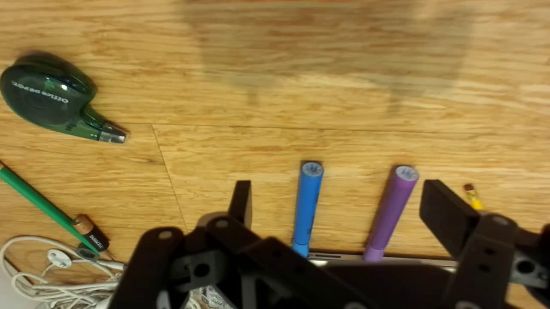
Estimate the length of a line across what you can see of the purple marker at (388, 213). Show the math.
Actual size ≈ 1.6 cm
Edges: (380, 210), (399, 218)
Apparent size = √((399 - 380)² + (218 - 210)²) = 21 px
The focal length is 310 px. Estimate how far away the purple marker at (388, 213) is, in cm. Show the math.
Depth = focal length × actual size / apparent size = 310 × 1.6 / 21 = 23.6 cm
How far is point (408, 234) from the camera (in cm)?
29.6
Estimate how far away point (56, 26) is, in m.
0.202
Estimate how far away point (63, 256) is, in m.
0.386
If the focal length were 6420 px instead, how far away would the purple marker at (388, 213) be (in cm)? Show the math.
Depth = focal length × actual size / apparent size = 6420 × 1.6 / 21 = 489.1 cm
